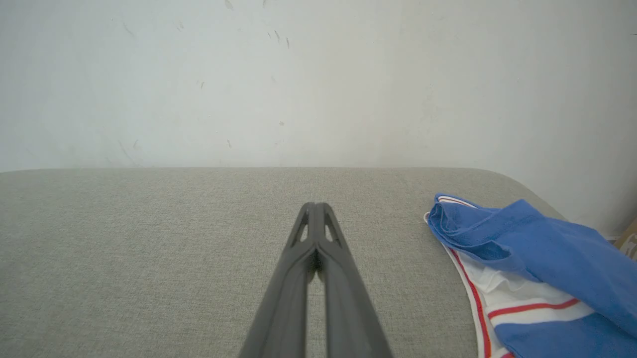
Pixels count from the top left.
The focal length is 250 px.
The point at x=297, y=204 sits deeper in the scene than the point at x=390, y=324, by 13.4 cm.
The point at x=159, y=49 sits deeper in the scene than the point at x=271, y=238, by 19.5 cm.
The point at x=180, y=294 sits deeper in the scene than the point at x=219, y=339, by 2.9 cm.
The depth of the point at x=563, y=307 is 18.2 cm.
